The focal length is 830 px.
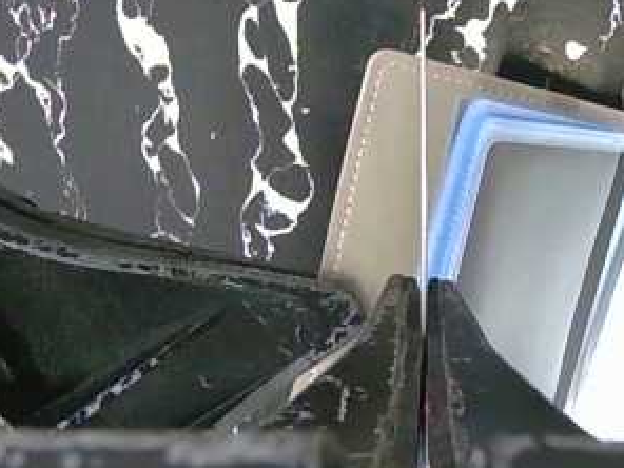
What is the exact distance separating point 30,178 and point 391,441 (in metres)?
0.298

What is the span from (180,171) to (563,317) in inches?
6.00

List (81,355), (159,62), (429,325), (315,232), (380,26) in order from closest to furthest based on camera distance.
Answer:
1. (429,325)
2. (81,355)
3. (380,26)
4. (315,232)
5. (159,62)

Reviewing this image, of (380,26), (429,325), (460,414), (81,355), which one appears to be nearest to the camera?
(460,414)

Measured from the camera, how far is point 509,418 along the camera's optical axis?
3.34 inches

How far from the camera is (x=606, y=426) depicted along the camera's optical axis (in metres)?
0.233

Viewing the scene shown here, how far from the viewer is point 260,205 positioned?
0.292 meters

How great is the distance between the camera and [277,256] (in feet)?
0.957

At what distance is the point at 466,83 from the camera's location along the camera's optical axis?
9.54 inches

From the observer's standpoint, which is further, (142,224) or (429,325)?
(142,224)

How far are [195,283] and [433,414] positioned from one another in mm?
113

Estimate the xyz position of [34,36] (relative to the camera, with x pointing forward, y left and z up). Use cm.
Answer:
(33.5, 10.6, 7.7)

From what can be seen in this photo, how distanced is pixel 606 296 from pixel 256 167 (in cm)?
12.8

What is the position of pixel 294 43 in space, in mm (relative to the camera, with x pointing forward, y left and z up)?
(273, 5, 63)

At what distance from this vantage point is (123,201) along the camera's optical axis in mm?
325

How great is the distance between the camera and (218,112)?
29.5 cm

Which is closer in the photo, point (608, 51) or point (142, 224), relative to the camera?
point (608, 51)

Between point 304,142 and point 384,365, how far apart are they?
0.181 m

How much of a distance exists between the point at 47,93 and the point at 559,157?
0.705 ft

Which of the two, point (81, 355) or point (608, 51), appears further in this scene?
point (608, 51)

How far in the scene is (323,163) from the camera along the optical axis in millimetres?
276

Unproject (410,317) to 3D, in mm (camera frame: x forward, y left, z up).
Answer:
(126, -15, -13)

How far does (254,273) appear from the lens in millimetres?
200
